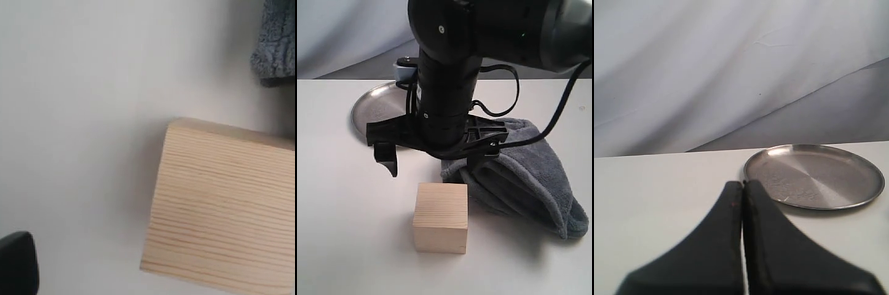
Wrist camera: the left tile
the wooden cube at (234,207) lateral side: Right.
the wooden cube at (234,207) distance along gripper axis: 7 centimetres.
